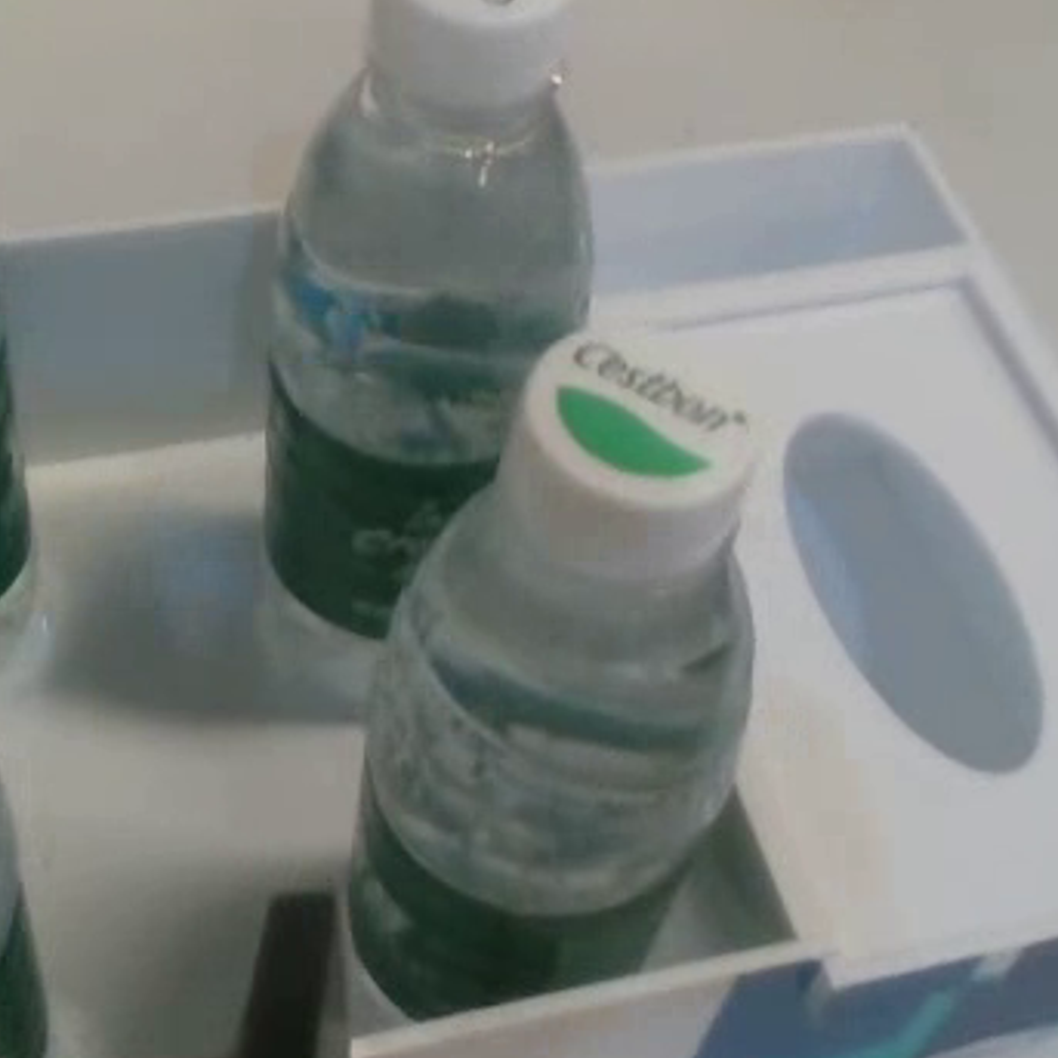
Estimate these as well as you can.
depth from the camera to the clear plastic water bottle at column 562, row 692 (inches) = 10.3
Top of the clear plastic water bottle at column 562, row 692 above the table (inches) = 7.4
